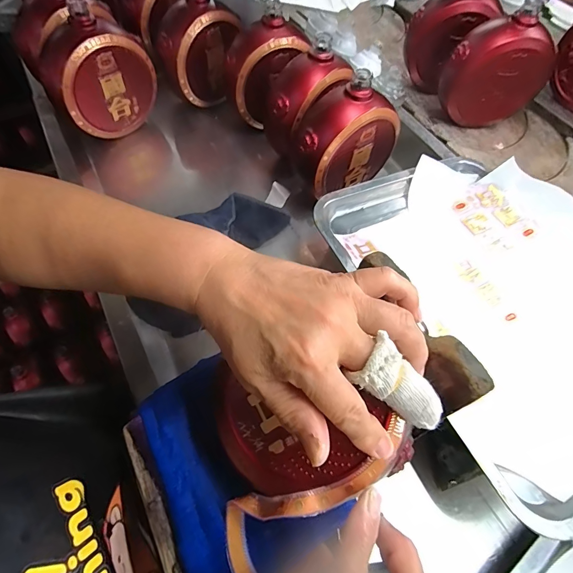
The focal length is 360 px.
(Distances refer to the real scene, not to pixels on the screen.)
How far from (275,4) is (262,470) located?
1.711ft

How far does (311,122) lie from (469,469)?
39.0cm

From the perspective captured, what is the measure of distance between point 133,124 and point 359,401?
0.522 m

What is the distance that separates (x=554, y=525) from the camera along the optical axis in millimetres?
250

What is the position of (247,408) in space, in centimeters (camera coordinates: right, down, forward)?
(-2.6, 8.2, 24.3)

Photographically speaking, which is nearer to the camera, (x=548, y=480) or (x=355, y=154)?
(x=548, y=480)

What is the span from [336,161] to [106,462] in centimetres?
37.1

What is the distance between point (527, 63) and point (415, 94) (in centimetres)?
16.1

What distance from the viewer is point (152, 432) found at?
274mm

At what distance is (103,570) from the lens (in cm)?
22.3

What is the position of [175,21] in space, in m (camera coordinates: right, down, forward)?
(-0.150, -0.360, 0.485)

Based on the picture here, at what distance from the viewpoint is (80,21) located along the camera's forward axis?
1.367 feet

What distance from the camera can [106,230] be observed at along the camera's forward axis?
0.229 metres

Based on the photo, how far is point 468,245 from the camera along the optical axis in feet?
1.326

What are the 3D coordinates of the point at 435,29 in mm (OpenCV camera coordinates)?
(215, -372, 514)

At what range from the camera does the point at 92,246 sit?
227 millimetres

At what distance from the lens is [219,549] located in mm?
241

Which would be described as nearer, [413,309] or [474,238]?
[413,309]

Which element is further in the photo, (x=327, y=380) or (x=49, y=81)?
(x=49, y=81)

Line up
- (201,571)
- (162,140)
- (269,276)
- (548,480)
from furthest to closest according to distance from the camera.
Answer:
(162,140)
(548,480)
(201,571)
(269,276)

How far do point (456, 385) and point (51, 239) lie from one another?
0.915ft

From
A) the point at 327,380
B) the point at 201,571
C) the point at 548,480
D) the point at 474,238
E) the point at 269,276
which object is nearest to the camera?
the point at 327,380

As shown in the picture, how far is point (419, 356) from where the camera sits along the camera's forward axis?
8.32 inches
